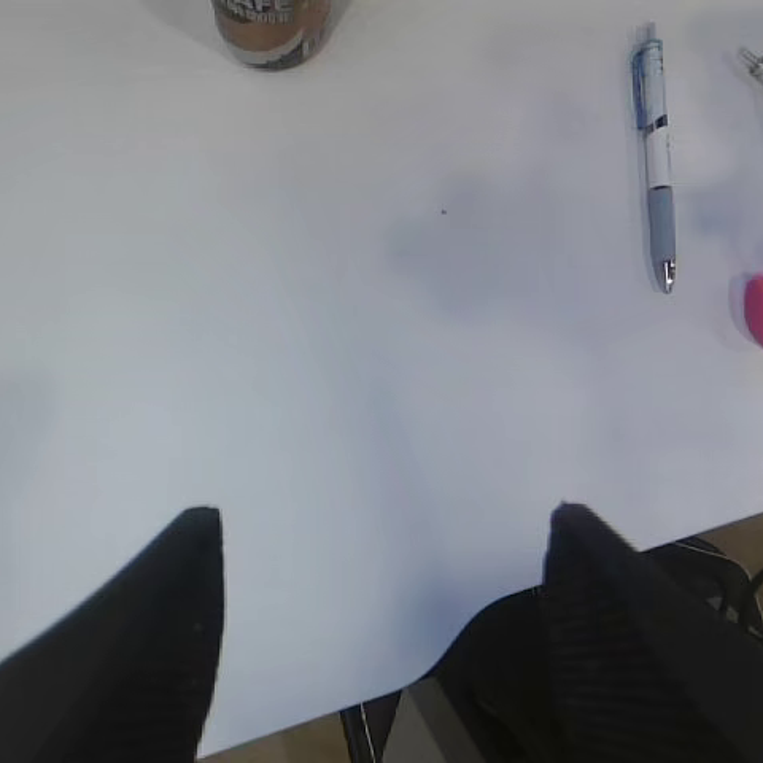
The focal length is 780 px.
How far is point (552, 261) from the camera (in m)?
0.41
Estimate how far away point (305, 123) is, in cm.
40.6
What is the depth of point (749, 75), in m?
0.43
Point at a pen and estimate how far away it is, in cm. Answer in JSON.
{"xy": [647, 62], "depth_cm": 42.0}
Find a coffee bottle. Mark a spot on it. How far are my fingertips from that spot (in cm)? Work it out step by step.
Where the fingertips would meet: pixel (386, 562), depth ≈ 12.0 cm
Coffee bottle: pixel (269, 32), depth ≈ 36.8 cm
Ahead = object depth − fingertip depth = 36.8 − 12.0 = 24.8 cm
Right of the fingertips ≈ -5.0 cm
Down from the fingertips ≈ -18.3 cm
Total distance = √(ahead² + right² + down²) = √(24.8² + (-5.0)² + (-18.3)²) = 31.2 cm
